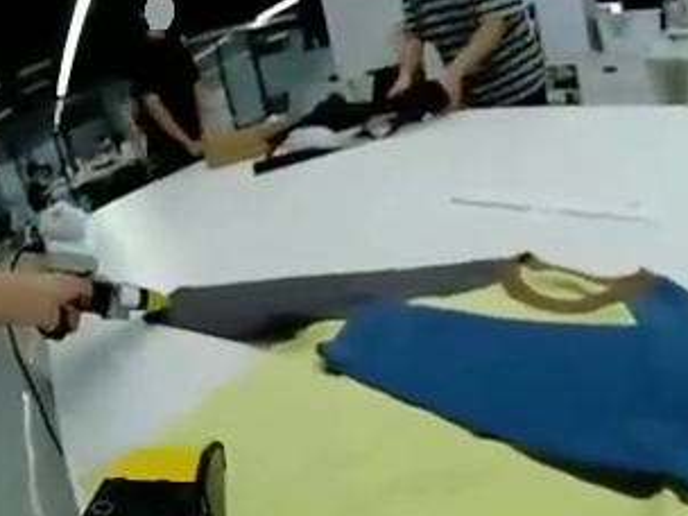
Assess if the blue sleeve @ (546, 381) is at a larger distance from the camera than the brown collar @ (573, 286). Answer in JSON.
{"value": false}

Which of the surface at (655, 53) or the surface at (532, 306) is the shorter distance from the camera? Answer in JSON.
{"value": "surface at (532, 306)"}

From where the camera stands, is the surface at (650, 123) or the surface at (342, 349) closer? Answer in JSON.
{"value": "surface at (342, 349)"}

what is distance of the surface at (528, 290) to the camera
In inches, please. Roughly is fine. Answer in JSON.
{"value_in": 15}

